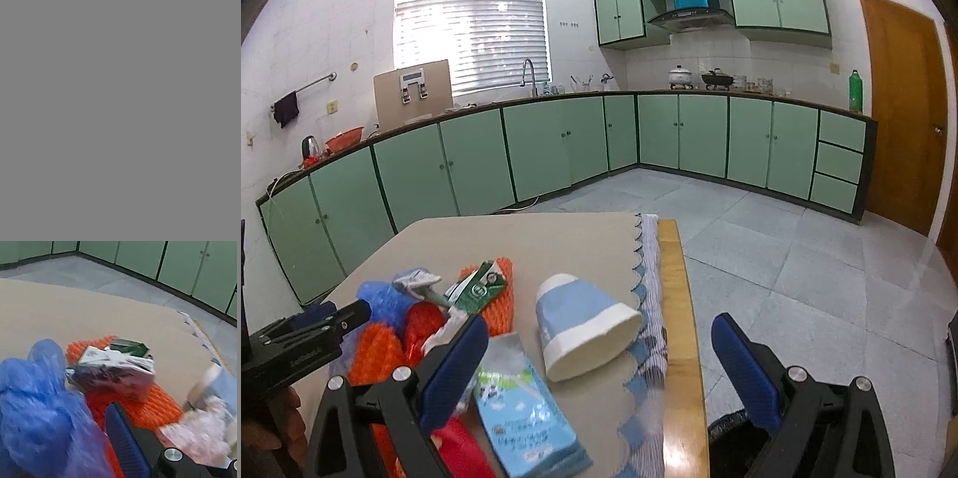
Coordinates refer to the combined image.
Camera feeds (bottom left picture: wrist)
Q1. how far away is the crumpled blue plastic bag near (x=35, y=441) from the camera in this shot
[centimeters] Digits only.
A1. 11.4

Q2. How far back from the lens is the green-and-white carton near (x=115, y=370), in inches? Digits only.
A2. 6.4

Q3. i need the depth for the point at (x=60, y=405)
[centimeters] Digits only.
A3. 12.8

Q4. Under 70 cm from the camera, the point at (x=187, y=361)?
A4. yes

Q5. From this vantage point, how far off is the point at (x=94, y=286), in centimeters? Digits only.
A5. 188.1

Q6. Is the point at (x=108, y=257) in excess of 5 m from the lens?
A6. no

